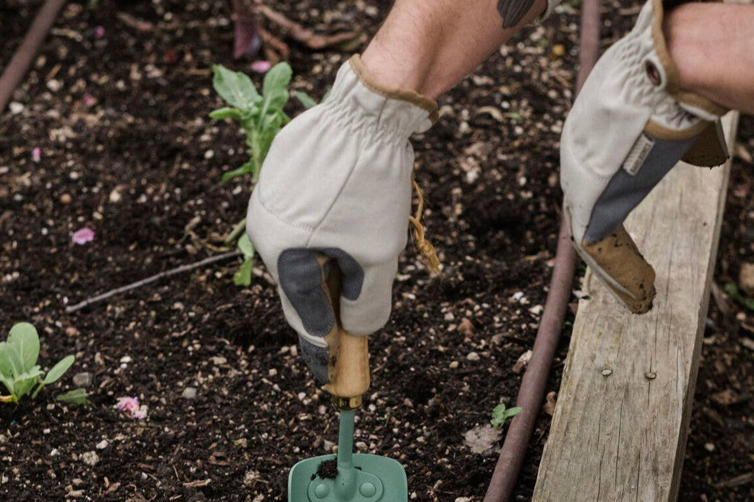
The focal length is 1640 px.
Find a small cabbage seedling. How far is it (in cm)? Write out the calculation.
Location: (257, 133)
Endpoints: (241, 285), (274, 65)
Span in pixels = √((274 − 241)² + (285 − 65)²) = 222 px
Physical span ≈ 18.5 cm
Depth = focal length × physical span ÷ span in pixels = 1640 × 18.5 ÷ 222 = 136.7 cm
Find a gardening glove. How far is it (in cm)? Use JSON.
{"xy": [632, 146], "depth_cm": 96.5}
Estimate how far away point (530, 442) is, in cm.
126.7
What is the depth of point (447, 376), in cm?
133.5
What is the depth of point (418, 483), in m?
1.250
